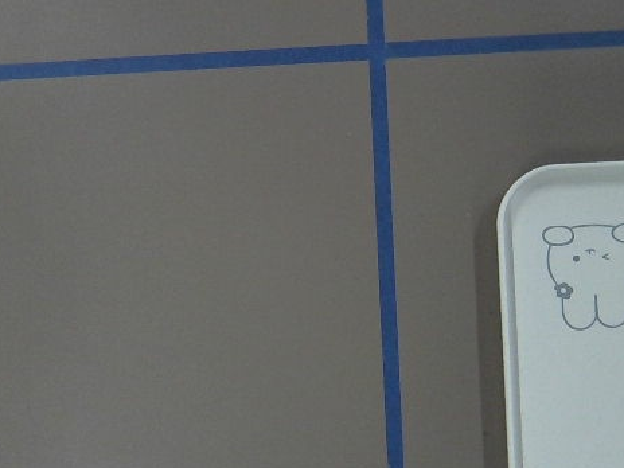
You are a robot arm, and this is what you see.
The z-distance from the camera to the tray at [613, 451] is 37.1 centimetres.
Measured from the camera, the surface at [80, 359] is 37.8 centimetres away.
Seen from the camera, the surface at [101, 221] lies at a depth of 37.9 centimetres.
As far as I can tell, the surface at [30, 343] is 37.8 centimetres from the camera.
In this image, the depth of the surface at [390, 219] is roughly 37.6 centimetres.
As the crow flies, the tray at [613, 451] to the surface at [390, 219] is 18.9 centimetres.
The distance from the camera to the surface at [373, 30] is 37.8 centimetres.
